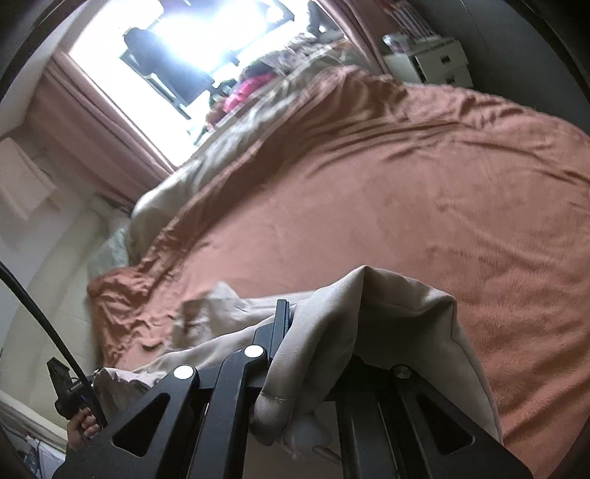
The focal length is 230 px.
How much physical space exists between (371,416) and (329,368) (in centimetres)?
2.6

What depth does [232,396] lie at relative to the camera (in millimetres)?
61

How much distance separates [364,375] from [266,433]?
4.4 cm

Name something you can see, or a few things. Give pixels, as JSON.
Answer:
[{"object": "beige garment", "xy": [387, 306]}]

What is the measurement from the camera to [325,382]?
0.074m

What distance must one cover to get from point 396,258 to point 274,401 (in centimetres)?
28.6

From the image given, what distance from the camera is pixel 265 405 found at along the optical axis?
0.215 ft

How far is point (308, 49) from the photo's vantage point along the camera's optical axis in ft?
4.067

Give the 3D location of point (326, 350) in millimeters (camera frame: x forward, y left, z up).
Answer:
(79, -12, -38)

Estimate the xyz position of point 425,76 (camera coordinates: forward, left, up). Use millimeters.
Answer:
(809, -695, 904)

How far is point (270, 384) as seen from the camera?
0.225ft

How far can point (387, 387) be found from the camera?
69 millimetres

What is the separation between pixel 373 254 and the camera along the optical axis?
33.5 centimetres

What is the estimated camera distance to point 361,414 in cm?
5.4

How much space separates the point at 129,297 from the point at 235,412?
883mm
